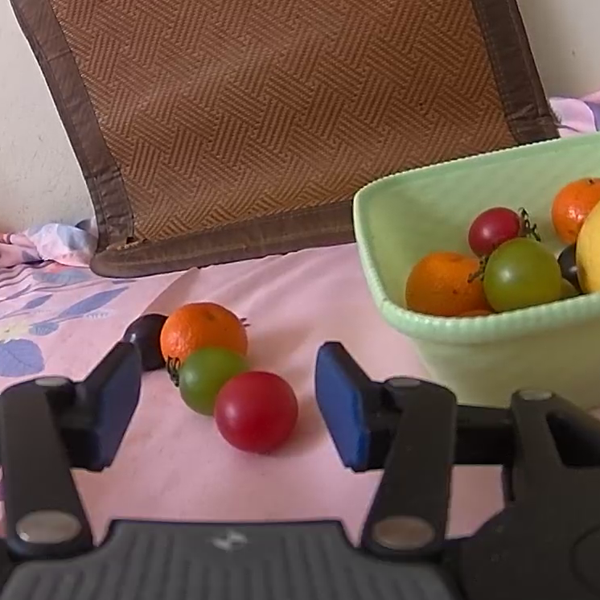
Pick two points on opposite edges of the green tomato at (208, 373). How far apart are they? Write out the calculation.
True size ≈ 2.7 cm
Opposite edges: (185, 402), (227, 350)
Size in the image = √((227 − 185)² + (402 − 350)²) = 67 px
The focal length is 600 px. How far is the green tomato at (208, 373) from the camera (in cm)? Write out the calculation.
Distance from the camera = focal length × true size ÷ size in the image = 600 × 2.7 ÷ 67 = 24.2 cm
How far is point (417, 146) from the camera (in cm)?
44.2
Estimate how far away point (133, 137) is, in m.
0.51
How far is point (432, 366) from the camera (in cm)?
17.6
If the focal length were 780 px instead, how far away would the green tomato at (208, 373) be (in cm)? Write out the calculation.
Distance from the camera = focal length × true size ÷ size in the image = 780 × 2.7 ÷ 67 = 31.4 cm
